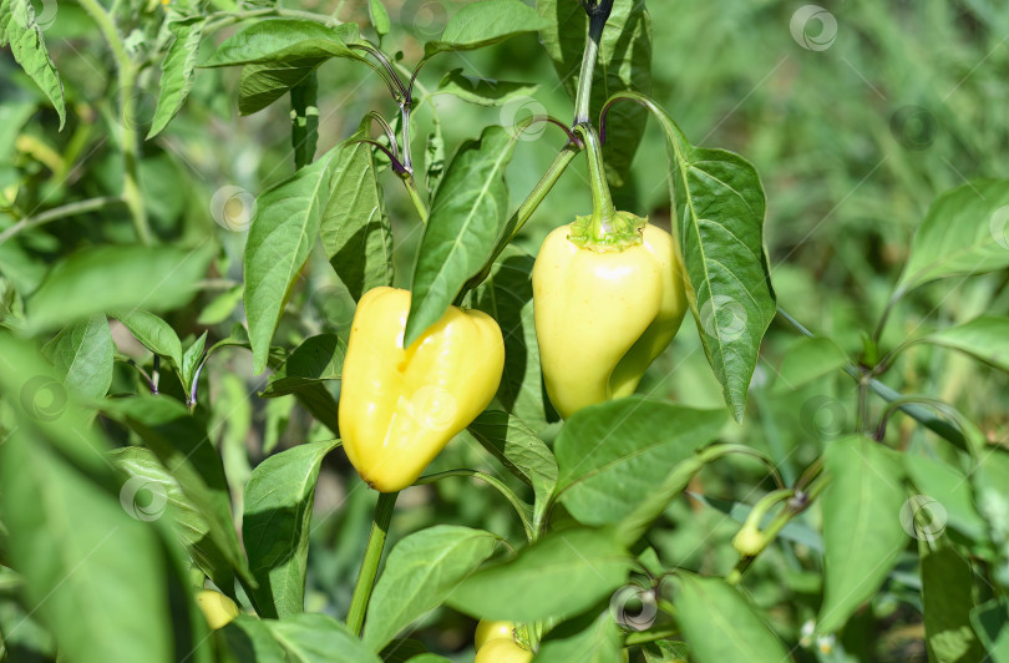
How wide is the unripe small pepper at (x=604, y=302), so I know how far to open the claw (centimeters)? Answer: Approximately 6.5 cm.
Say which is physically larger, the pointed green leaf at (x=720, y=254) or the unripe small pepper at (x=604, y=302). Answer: The pointed green leaf.
